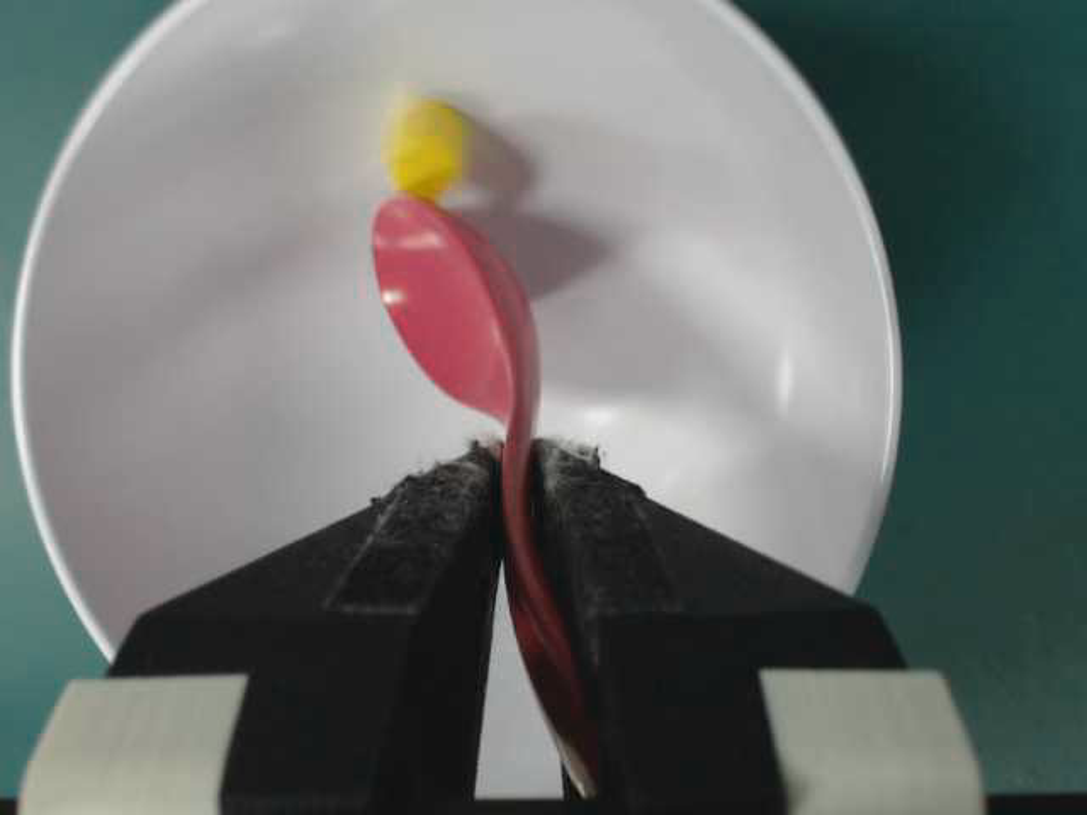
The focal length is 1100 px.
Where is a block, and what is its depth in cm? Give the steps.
Position in the image: (427, 148)
Edges: (389, 136), (473, 162)
Size in pixels = sqrt((473 - 389)^2 + (162 - 136)^2) = 88 px
Real size: about 1.8 cm
Distance = focal length * real size / size in pixels = 1100 * 1.8 / 88 = 22.5 cm
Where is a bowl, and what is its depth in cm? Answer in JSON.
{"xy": [714, 255], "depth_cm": 21.1}
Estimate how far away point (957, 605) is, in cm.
23.1
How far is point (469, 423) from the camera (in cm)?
23.4
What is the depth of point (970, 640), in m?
0.23
